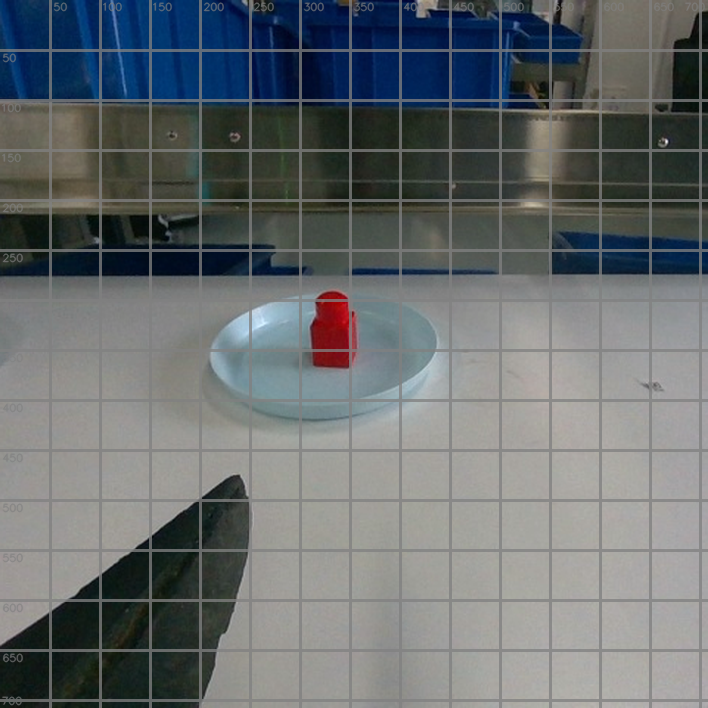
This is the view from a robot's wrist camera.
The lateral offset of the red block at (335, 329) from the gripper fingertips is 9.6 centimetres to the left.
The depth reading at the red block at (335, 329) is 45.7 centimetres.
